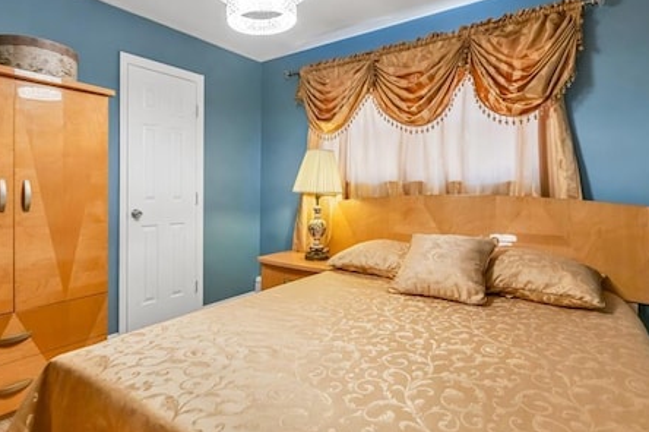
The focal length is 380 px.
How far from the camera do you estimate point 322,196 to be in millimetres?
3266

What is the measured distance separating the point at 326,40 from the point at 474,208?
6.40ft

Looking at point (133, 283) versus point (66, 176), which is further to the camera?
point (133, 283)

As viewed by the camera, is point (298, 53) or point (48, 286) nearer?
point (48, 286)

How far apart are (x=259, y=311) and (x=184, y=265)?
1772 millimetres

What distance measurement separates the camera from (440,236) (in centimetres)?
223

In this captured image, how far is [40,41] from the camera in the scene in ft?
6.16

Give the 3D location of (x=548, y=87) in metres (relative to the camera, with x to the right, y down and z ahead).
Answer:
(1.32, -0.78, 2.30)

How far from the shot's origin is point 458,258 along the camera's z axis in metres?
2.04

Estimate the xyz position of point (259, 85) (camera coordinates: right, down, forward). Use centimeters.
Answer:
(-70, -138, 383)

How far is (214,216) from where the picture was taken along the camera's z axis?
3.49 m

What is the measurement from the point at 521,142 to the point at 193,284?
2.76 m

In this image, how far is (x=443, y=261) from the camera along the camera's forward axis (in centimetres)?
204

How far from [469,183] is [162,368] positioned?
2237 mm

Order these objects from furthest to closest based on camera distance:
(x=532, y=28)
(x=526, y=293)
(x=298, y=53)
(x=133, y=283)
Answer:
(x=298, y=53), (x=133, y=283), (x=532, y=28), (x=526, y=293)

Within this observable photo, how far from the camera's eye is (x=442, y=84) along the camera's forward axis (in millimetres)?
2656

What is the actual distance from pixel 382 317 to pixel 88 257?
1.72 m

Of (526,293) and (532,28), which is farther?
(532,28)

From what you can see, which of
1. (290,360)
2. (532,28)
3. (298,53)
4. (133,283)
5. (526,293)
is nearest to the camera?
(290,360)

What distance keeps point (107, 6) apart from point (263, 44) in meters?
1.34

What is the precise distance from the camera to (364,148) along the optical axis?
3111 millimetres

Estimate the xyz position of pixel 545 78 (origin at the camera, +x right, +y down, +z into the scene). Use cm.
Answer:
(130, -83, 229)

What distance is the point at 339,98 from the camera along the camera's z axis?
3141 millimetres
